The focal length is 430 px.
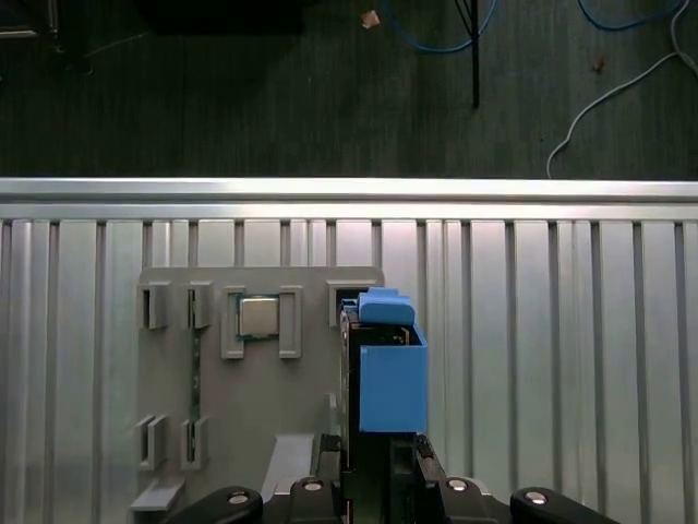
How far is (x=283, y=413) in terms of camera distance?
1.184 feet

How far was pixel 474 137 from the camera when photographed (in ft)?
4.05

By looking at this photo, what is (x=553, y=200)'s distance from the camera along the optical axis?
1.290 ft

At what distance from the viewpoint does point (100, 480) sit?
14.13 inches

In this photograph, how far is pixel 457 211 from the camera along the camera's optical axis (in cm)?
38.4

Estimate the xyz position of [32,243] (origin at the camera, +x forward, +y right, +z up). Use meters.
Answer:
(0.365, -0.272, 0.020)

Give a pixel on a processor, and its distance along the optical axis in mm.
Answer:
(257, 316), 353 mm

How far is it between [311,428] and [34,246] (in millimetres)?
283

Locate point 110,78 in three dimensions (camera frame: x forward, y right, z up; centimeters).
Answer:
(119.4, -66.8, 52.8)

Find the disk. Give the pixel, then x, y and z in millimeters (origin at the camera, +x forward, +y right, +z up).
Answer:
(390, 378), at (121, 12, -31)

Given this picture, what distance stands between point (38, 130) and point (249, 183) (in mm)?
1158

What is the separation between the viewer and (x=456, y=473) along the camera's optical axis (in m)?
0.37

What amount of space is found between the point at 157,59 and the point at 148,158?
0.28 metres

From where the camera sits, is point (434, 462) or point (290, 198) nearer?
point (434, 462)

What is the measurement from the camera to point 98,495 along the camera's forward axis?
1.176 ft

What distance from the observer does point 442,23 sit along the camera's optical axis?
1.25 meters

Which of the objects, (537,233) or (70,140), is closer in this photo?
(537,233)

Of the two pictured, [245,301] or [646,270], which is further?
[646,270]

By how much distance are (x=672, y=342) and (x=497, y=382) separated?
0.544 ft
